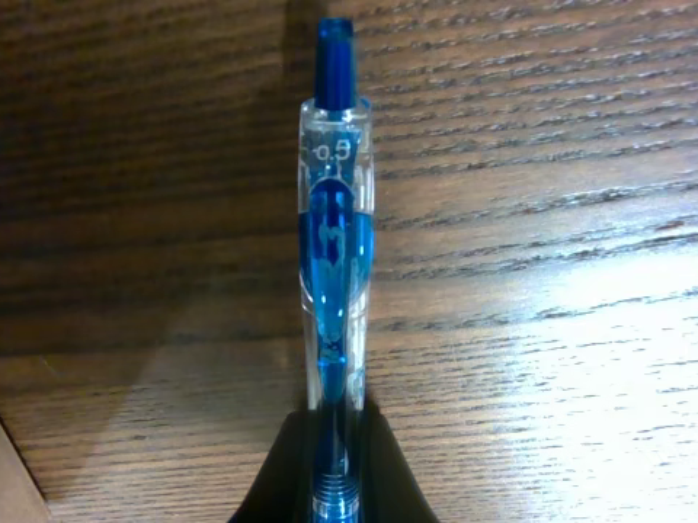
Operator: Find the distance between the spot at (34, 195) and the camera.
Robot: About 0.080 m.
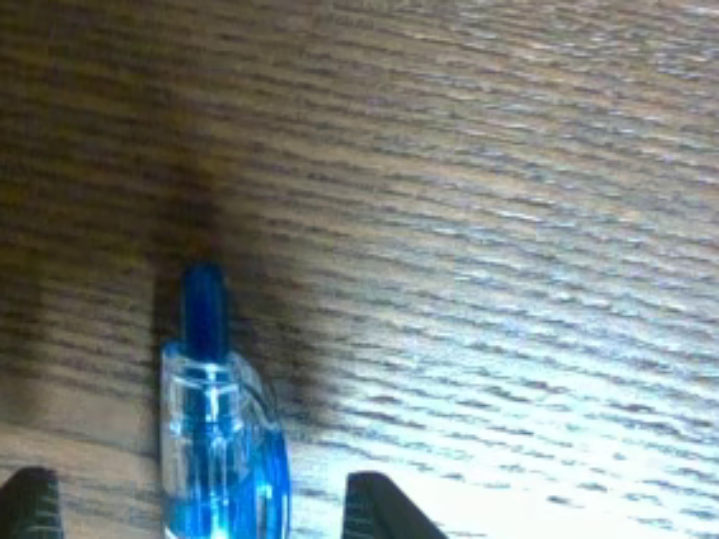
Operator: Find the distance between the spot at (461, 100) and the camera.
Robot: About 0.102 m.
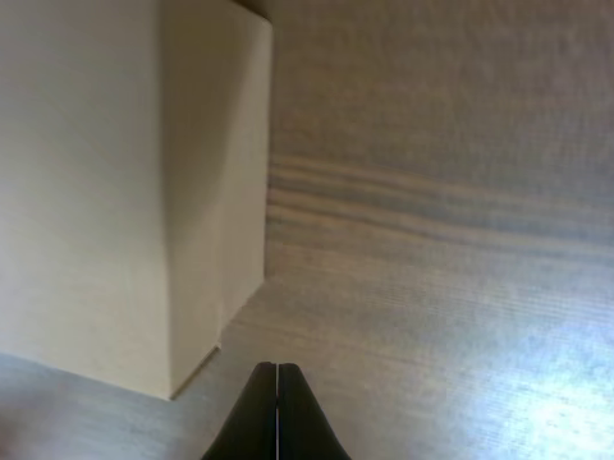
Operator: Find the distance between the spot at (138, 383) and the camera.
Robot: About 0.146 m.
